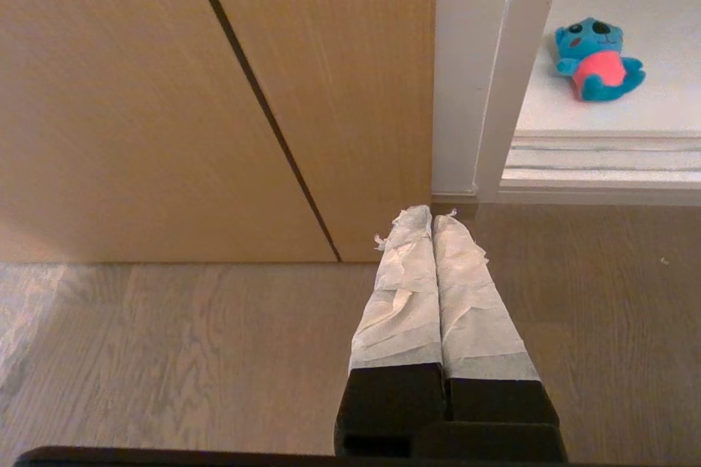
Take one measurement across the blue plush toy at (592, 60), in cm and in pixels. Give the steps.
Actual span: about 10.5 cm
Opposite edges: (568, 75), (622, 43)
Span in pixels = sqrt((622 - 568)^2 + (75 - 43)^2) = 63 px
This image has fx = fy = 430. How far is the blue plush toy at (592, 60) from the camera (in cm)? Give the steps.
Distance = focal length * actual span / span in pixels = 430 * 10.5 / 63 = 71.7 cm
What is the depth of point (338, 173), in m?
0.48
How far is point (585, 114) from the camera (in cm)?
74.7
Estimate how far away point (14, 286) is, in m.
0.78
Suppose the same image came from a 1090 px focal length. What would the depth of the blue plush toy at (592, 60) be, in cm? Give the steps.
Distance = focal length * actual span / span in pixels = 1090 * 10.5 / 63 = 181.7 cm
